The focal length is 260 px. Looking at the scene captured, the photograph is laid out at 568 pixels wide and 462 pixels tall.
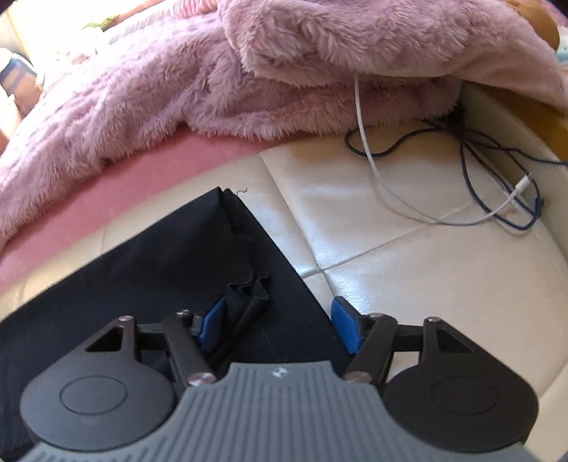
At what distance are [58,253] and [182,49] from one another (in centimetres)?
29.4

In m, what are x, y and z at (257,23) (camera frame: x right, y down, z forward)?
(-0.016, -0.144, 0.134)

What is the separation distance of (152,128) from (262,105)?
139 millimetres

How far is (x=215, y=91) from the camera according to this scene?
24.2 cm

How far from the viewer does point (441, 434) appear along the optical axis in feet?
0.11

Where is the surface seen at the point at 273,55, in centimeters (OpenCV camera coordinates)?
(-0.6, -12.4, 14.9)

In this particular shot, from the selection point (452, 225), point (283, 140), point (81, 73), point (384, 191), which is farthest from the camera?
point (81, 73)

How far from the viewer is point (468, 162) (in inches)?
8.09

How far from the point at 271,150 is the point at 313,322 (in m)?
0.19

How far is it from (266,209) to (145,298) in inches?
4.56

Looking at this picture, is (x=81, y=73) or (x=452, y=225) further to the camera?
(x=81, y=73)

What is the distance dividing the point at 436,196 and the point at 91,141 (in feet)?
1.26

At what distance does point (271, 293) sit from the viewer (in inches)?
5.78

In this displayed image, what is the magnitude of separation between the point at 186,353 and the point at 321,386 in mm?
39

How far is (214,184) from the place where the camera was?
24.9 cm

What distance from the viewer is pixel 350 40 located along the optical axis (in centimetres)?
13.3

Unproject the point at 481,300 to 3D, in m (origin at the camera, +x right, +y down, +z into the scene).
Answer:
(0.137, 0.042, 0.141)

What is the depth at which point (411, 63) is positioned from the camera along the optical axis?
14.1 centimetres

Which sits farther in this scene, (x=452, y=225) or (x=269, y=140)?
(x=269, y=140)

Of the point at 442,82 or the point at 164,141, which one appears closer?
the point at 442,82

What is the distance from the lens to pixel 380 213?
0.634ft

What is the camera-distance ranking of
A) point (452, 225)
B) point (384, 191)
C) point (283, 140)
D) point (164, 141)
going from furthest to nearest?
point (164, 141) → point (283, 140) → point (384, 191) → point (452, 225)

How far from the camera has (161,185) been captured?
269 millimetres
